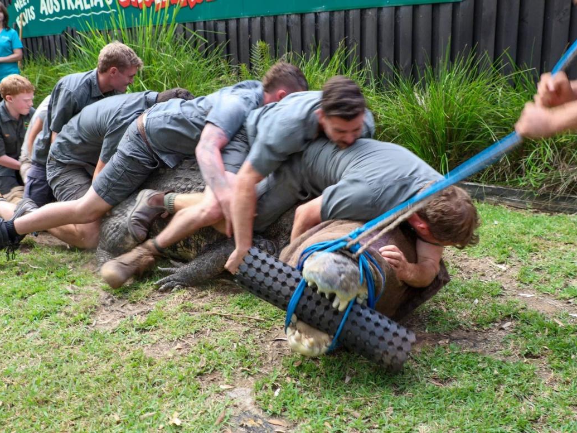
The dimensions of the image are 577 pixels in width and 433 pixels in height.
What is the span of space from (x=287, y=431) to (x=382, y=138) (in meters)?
4.03

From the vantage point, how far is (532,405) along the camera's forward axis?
8.23 ft

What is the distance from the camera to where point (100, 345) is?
122 inches

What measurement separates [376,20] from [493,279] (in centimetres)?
398

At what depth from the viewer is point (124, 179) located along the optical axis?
421 centimetres

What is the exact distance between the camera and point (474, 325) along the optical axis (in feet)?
10.6

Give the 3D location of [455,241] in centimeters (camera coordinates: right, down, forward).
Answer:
(81, 12, 289)

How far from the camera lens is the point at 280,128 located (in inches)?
126

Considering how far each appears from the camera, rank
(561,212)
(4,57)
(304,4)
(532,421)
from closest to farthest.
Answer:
(532,421), (561,212), (304,4), (4,57)

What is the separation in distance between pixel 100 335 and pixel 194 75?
4766 mm

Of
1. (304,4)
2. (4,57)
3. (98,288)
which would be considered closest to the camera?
(98,288)

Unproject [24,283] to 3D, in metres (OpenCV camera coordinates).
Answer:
(-1.78, 0.45, 3.98)

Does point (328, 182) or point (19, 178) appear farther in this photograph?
point (19, 178)

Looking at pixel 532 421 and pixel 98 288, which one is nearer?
pixel 532 421

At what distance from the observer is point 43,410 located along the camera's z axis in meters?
2.57

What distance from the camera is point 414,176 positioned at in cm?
299

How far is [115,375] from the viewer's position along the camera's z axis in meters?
2.80

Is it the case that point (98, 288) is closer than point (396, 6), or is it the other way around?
point (98, 288)

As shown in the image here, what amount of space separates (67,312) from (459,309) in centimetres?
230

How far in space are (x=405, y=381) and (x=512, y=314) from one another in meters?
0.95

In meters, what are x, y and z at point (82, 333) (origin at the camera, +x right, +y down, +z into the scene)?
(-1.13, 0.64, 3.24)

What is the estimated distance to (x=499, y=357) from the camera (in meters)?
2.89

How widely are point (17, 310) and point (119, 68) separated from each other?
88.4 inches
